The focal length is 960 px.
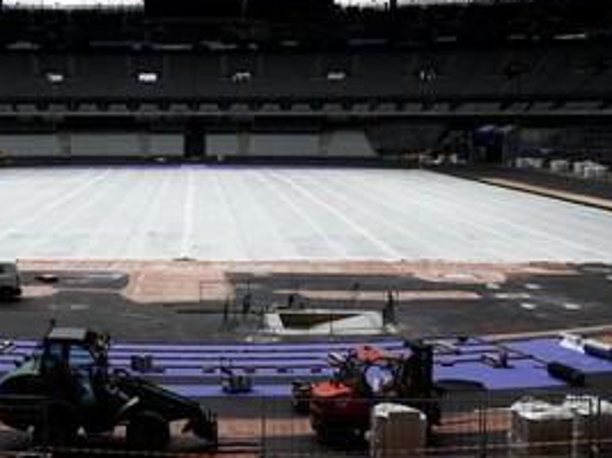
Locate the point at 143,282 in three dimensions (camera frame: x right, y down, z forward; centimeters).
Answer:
(-520, 172, 3057)

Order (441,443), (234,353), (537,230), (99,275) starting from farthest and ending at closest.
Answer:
(537,230)
(99,275)
(234,353)
(441,443)

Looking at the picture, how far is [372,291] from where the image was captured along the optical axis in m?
30.1

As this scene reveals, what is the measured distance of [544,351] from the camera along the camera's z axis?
23.6 m

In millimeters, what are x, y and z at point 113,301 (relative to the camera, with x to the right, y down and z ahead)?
(-5589, 2101, 27627)

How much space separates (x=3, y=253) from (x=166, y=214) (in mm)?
15396

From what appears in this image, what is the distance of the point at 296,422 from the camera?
1787 centimetres

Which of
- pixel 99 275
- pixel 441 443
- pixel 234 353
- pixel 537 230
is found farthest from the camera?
pixel 537 230

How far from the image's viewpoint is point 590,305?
28.8 meters

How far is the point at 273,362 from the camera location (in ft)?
71.9

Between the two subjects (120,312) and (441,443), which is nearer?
(441,443)

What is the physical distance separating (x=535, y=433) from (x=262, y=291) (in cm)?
1530

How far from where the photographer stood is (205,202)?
56933 mm

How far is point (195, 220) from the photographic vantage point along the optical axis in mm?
47647

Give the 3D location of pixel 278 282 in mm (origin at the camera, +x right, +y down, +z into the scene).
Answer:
(-912, 1733, 31272)

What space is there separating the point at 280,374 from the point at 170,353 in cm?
276

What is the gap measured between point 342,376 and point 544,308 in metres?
12.3

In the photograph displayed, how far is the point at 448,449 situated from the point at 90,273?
750 inches

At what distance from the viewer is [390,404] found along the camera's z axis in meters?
15.6

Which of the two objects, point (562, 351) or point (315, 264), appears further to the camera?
point (315, 264)

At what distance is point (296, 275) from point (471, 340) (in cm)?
920

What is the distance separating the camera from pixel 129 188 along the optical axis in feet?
216

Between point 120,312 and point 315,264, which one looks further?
point 315,264
